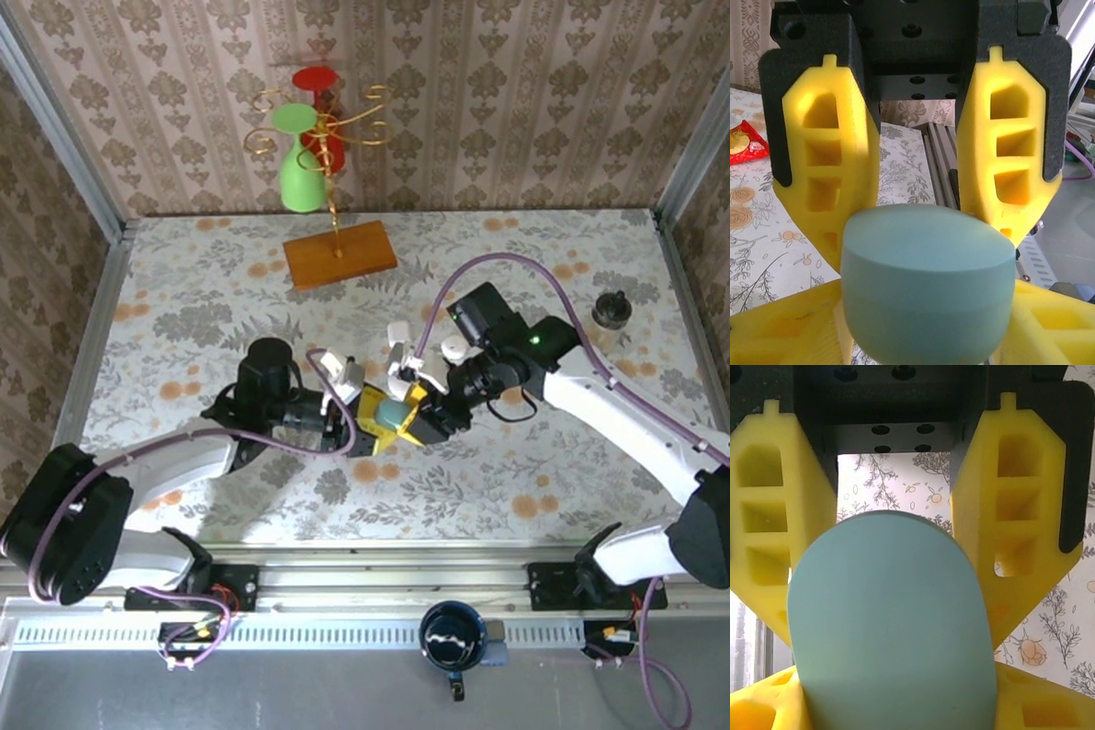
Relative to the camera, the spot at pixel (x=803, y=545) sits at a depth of 8.4 centimetres.
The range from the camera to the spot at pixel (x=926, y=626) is 6.7 centimetres.
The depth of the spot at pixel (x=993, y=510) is 8.5 centimetres.
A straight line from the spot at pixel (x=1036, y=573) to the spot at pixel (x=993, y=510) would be 1.8 centimetres long.
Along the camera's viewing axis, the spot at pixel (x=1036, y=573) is 8.6 centimetres out.
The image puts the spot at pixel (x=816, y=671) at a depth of 7.0 centimetres.
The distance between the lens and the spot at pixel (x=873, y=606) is 6.8 centimetres.
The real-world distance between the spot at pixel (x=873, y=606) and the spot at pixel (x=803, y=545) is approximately 2.7 centimetres.
